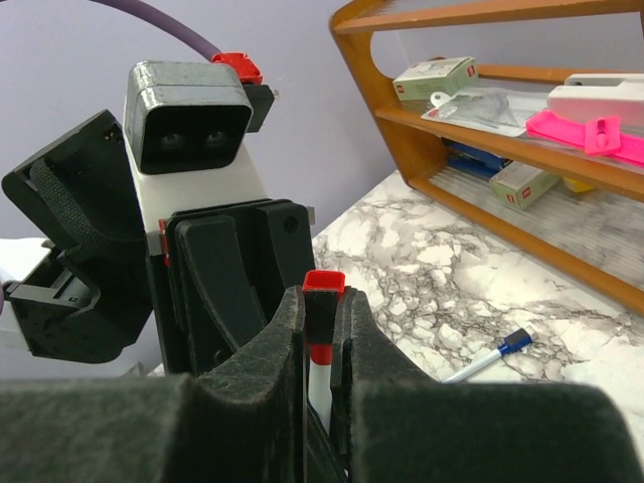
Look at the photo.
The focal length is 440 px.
### Depth to the surface at (637, 299), please. Use inches. No need to be exact.
15 inches

### Say the depth of the surface at (589, 364). Use inches. No need to be exact.
15 inches

### Which is the closer of the two, the surface at (397, 152) or the surface at (516, 321)?
the surface at (516, 321)

### Straight-line distance, the surface at (637, 299) to the surface at (589, 364), in inches? No need to be exact.
3 inches

### How far away does the surface at (349, 140) sit from the point where this was shot, in inches? No need to be exact.
33 inches

### Is distance camera to the surface at (219, 81) smaller than 2.8 inches?
no

